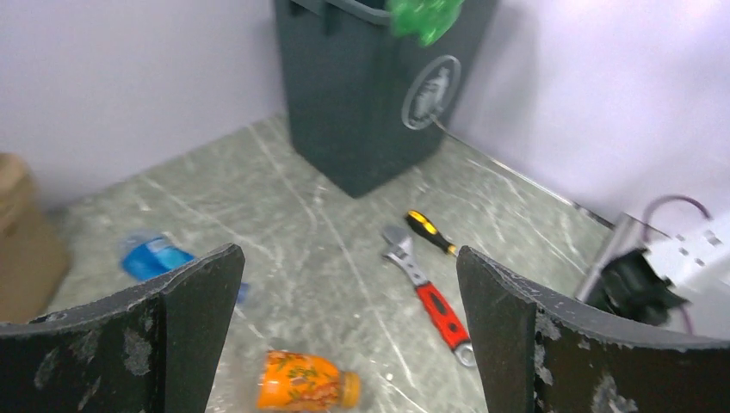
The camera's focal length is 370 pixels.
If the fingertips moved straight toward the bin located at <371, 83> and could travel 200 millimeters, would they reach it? no
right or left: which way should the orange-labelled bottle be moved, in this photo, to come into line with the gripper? right
